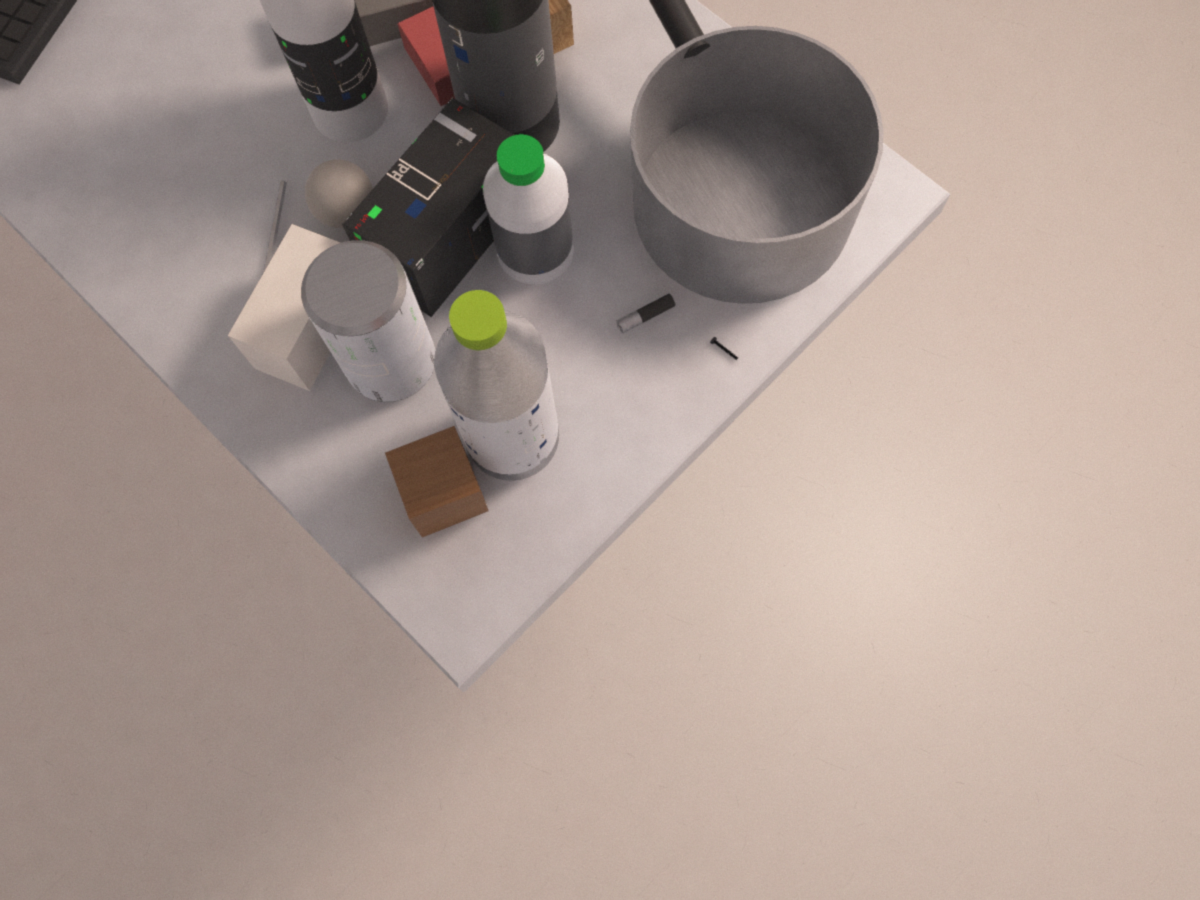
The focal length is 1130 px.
Prompt: Let me know the depth of the battery seen at (645, 313). Report lengths in cm. Digits only.
Response: 81.1

Prompt: How far away from the viewer does the block seen at (282, 315) sit, in cm? Digits only.
Response: 76.4

Prompt: Estimate depth: the bottle seen at (529, 211). Report lengths in cm. Digits only.
Response: 74.3

Prompt: What's the camera depth reading for the hex key seen at (275, 224), in cm? Digits only.
Response: 84.7

